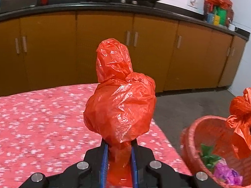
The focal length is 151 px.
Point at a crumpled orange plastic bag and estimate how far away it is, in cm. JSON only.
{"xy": [120, 101], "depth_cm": 10.3}
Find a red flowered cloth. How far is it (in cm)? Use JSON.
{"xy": [22, 135], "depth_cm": 29.5}
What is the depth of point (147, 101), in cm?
10.8
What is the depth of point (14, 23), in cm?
68.9
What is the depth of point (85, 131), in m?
0.34
